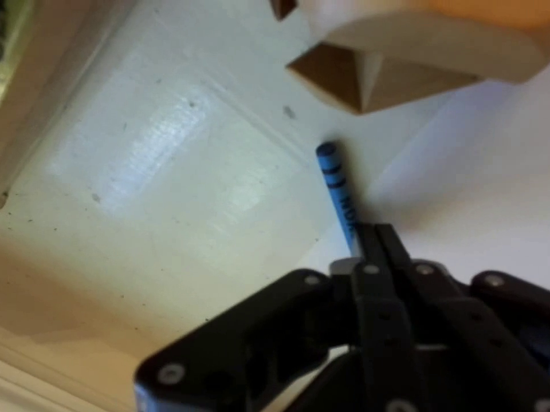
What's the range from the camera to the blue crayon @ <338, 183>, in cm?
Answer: 15.7 centimeters
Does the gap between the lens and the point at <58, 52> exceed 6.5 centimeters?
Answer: Yes
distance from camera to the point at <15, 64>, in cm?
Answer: 9.4 centimeters
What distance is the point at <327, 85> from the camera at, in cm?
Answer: 11.5 centimeters
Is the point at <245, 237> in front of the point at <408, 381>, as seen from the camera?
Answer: No
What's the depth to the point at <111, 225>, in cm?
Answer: 20.8 centimeters
